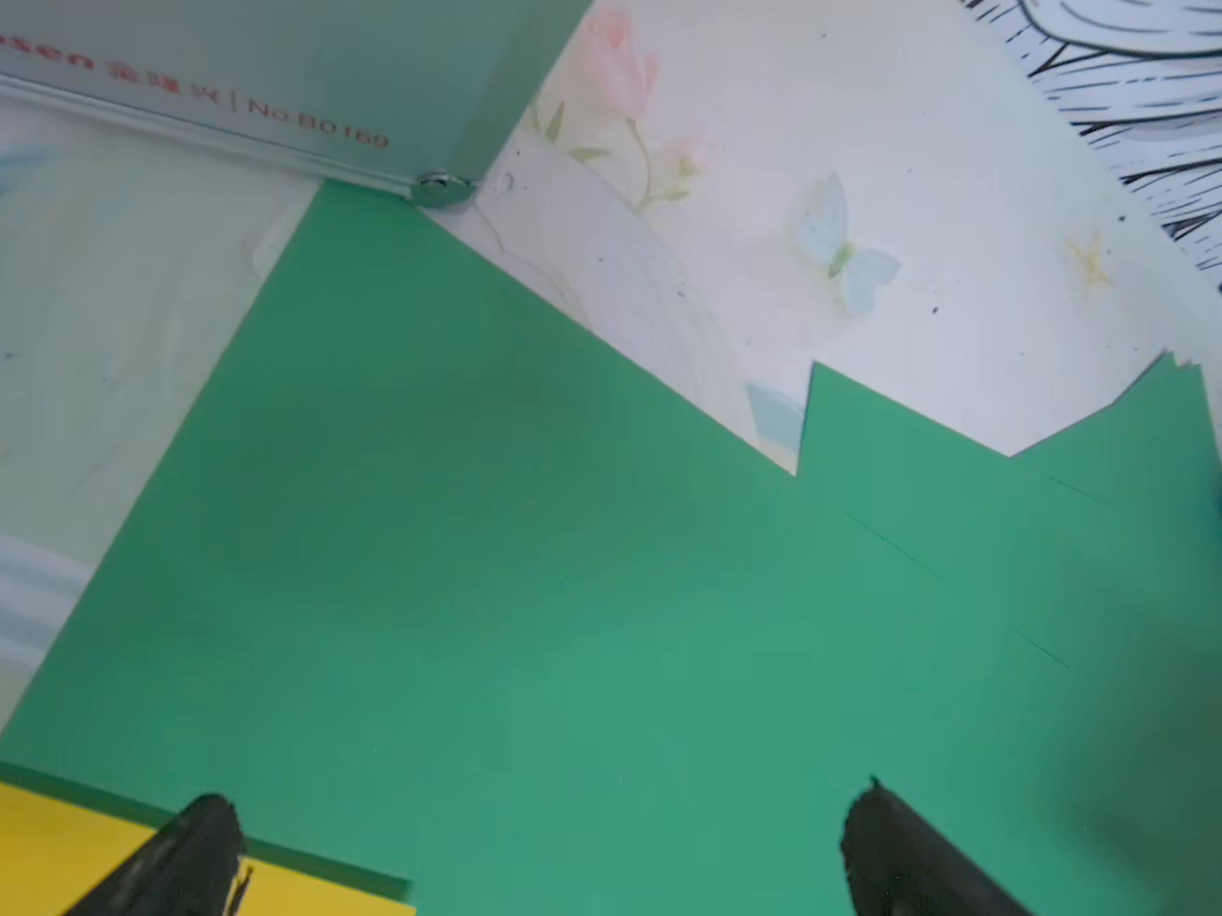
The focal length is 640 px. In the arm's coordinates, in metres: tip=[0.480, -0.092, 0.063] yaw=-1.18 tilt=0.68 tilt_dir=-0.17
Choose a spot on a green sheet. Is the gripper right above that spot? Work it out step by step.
Green sheet: pixel (543, 663)
Spot straight below the gripper: (461, 737)
Gap right in the picture ≈ 0.020 m
Gap up in the picture ≈ 0.014 m
Picture right, in the arm's axes = (cos(yaw), sin(yaw)) = (cos(-1.18), sin(-1.18)) = (0.381, -0.925)
Picture up, in the arm's axes = (-sin(yaw), cos(yaw)) = (0.925, 0.381)
Move = gap right · picture right + gap up · picture up = 0.020 · (0.381, -0.925) + 0.014 · (0.925, 0.381) = (0.021, -0.013) m
New position = tip + move = (0.480, -0.092) + (0.021, -0.013) = (0.501, -0.105) m
Distance to move = √(0.021² + (-0.013)²) = 0.025 m
Lined up (within 0.02 m)? 0.025 ≥ 0.02, so no
